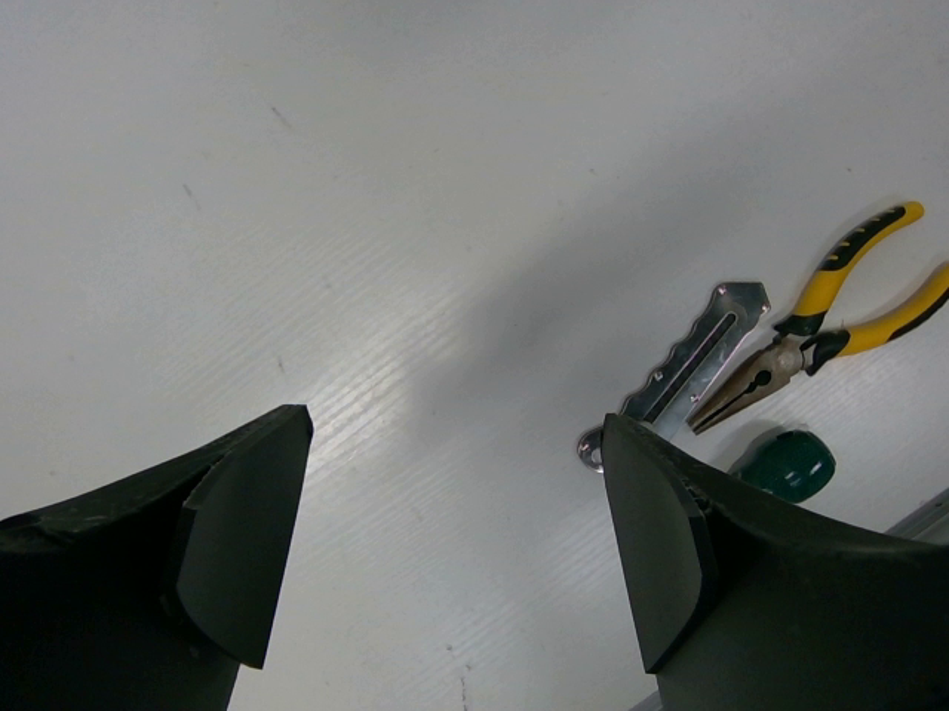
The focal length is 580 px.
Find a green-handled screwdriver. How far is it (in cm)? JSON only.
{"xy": [783, 464], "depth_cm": 29.3}
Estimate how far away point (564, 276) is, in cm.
31.4
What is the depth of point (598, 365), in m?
0.32
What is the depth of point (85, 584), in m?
0.07
